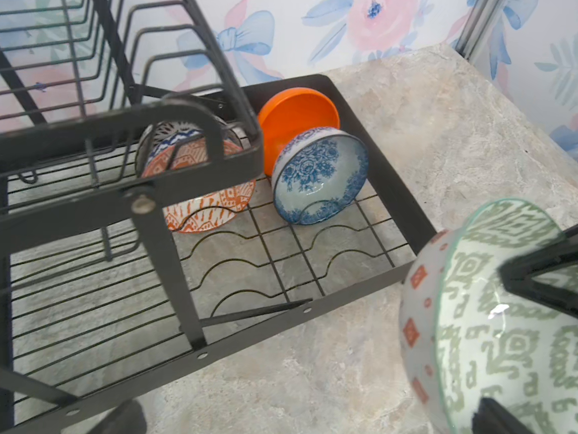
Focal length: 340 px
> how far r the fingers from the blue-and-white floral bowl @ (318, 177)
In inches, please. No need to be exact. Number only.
13
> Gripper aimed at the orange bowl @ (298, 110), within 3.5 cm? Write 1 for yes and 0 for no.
1
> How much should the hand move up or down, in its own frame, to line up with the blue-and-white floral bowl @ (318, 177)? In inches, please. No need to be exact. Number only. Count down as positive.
2
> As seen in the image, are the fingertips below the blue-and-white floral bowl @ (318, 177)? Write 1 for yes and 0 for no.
1
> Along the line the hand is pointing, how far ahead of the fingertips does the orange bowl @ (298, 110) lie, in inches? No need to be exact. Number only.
14
